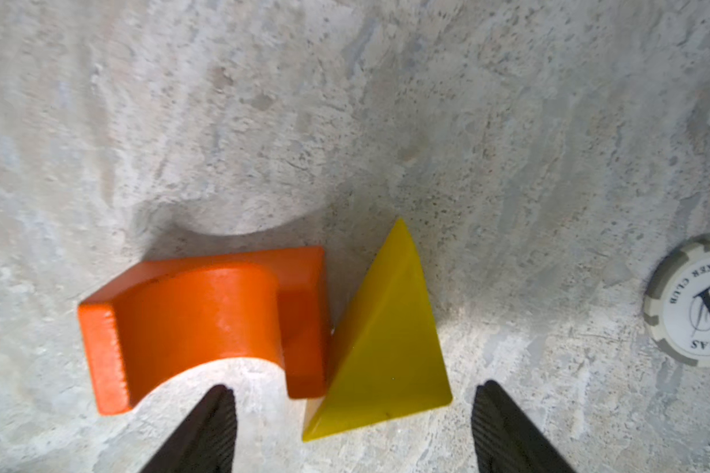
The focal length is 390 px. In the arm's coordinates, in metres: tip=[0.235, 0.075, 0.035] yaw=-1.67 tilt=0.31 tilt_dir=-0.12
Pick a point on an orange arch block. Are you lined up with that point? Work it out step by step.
Orange arch block: at (183, 312)
Going straight down, the gripper lands at: (343, 401)
Gap right in the picture ~ -0.044 m
Gap up in the picture ~ 0.017 m
Picture right, in the arm's axes = (cos(yaw), sin(yaw)) = (cos(-1.67), sin(-1.67)) = (-0.099, -0.995)
Picture up, in the arm's axes = (-sin(yaw), cos(yaw)) = (0.995, -0.099)
Move = gap right * picture right + gap up * picture up = -0.044 * (-0.099, -0.995) + 0.017 * (0.995, -0.099) = (0.021, 0.042) m
Goal = tip + move = (0.235, 0.075) + (0.021, 0.042) = (0.256, 0.117) m
Length of the move = sqrt(0.021**2 + 0.042**2) = 0.047 m
Lined up (within 0.02 m)? 0.047 >= 0.02, so no
